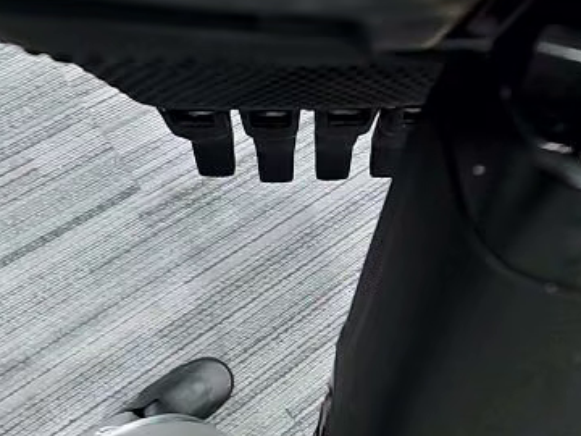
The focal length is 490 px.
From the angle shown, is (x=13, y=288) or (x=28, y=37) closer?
(x=28, y=37)

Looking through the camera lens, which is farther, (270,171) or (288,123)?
(270,171)

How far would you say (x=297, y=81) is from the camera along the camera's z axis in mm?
76

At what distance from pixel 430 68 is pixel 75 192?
64.0cm

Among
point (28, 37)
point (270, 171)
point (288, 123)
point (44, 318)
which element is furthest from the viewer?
point (44, 318)

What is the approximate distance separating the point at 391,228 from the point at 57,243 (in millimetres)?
627

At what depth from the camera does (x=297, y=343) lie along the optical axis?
2.070ft

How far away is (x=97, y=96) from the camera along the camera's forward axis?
0.660 m

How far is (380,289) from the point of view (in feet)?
0.222

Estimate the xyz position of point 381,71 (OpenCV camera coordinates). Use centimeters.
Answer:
(1.2, -1.9, 6.3)

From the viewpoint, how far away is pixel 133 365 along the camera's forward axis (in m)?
0.598

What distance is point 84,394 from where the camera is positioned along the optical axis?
0.581 meters

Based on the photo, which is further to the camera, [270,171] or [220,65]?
[270,171]

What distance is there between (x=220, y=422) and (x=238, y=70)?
1.962 feet

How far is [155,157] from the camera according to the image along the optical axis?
0.657 metres

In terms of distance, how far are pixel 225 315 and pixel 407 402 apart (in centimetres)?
57.9

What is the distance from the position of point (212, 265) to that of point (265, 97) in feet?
1.859

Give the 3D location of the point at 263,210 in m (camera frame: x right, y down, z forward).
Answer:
(-0.035, -0.009, 0.663)

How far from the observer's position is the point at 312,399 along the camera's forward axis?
0.618 meters

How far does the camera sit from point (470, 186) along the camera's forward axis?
0.050 meters

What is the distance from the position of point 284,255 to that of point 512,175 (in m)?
0.611

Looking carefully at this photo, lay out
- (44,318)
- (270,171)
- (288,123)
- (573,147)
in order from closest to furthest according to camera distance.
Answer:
(573,147), (288,123), (270,171), (44,318)

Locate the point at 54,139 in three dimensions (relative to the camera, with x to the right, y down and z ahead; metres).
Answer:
(-0.300, -0.099, 0.640)
